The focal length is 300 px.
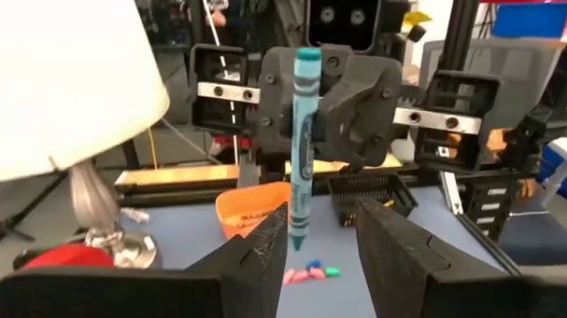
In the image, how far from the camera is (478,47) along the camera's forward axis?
1.226 metres

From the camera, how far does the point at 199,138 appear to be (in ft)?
9.278

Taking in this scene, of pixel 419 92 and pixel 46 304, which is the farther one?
pixel 419 92

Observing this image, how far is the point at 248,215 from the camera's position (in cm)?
61.4

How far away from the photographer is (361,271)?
1.593 ft

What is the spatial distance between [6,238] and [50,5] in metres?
2.258

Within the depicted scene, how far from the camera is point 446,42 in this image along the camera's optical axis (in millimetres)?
567

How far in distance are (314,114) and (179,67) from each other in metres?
3.241

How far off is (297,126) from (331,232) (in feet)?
1.614

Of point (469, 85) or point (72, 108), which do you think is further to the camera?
point (72, 108)

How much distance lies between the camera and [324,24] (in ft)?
0.628

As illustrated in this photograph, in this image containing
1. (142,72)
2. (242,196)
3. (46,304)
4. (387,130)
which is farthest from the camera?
(242,196)

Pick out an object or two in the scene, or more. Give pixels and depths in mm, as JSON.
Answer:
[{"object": "teal crayon", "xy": [301, 147], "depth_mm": 112}]

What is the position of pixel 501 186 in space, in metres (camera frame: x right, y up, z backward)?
(0.525, -0.065, -0.717)

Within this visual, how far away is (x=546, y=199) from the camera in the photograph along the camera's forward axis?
45.15 inches

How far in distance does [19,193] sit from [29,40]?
272.4 cm

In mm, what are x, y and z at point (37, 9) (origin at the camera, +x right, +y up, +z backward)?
(-209, 127, -257)

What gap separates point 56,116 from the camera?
0.272 metres
